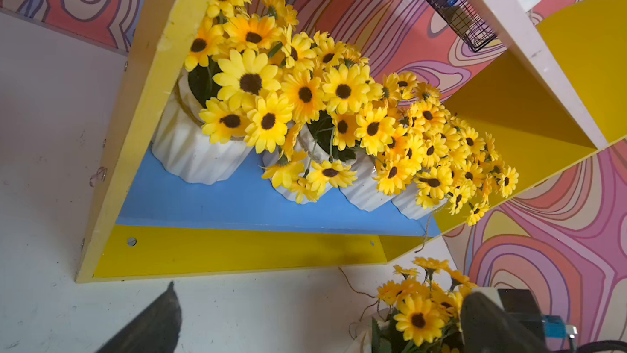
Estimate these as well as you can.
Q: In the approach direction, what's the distance between the fingertips and the blue board at column 241, row 205, in centimeters?
A: 17.4 centimetres
Q: Say whether the blue board at column 241, row 205 is left of the gripper. (yes/no)
A: yes
